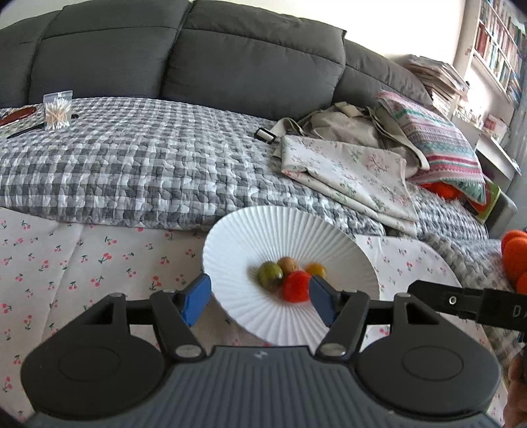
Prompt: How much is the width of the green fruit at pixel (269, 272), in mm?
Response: Approximately 29 millimetres.

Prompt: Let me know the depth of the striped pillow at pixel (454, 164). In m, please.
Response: That's 0.51 metres.

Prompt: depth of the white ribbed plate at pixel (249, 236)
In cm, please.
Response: Depth: 31 centimetres.

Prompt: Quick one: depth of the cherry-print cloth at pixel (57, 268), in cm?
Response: The depth is 22 centimetres.

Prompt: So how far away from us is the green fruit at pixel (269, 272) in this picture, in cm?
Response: Looks like 27 centimetres.

